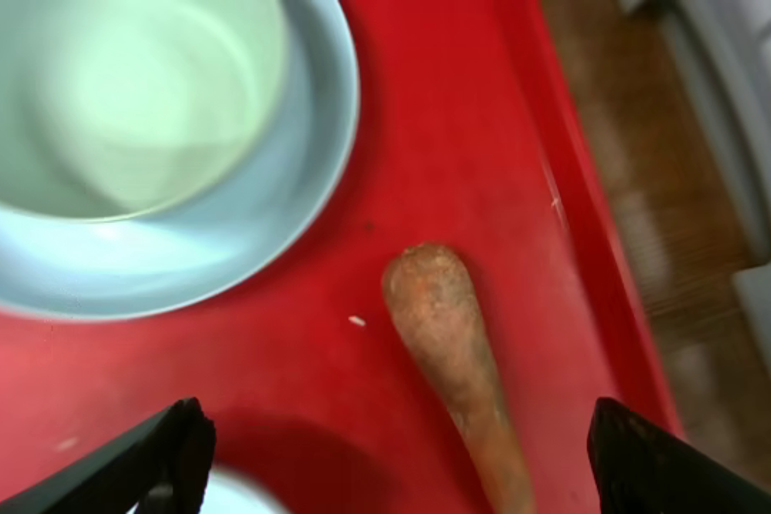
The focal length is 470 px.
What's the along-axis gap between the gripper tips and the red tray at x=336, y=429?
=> ~7.0 centimetres
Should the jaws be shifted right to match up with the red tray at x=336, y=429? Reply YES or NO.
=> NO
